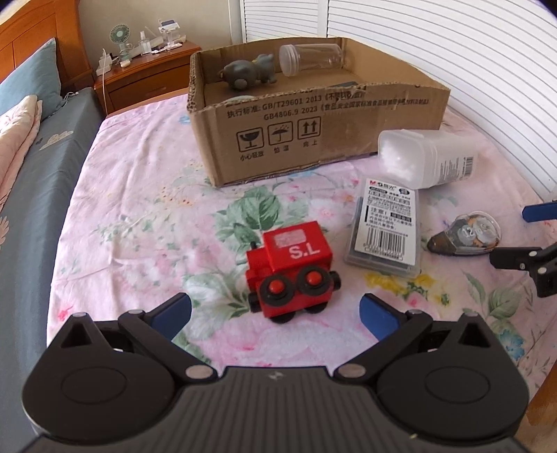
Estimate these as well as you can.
Estimate the camera's range to the cardboard box at pixel 313,121. Tell me briefly.
=> About 19.0 cm from the camera.
does the red toy train car at pixel 291,270 exceed 7 cm in distance from the camera
Answer yes or no.
=> Yes.
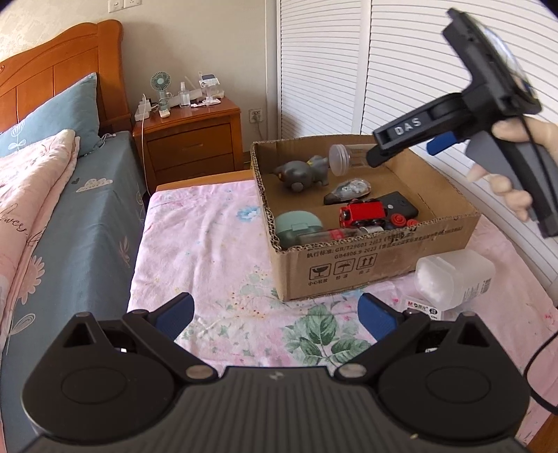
Estimate the camera's range to the open cardboard box at pixel 366,265. Tell me briefly.
=> About 24.4 cm from the camera.
does the bed at pixel 70,209 exceed 28 cm in distance from the camera
Answer yes or no.
=> Yes.
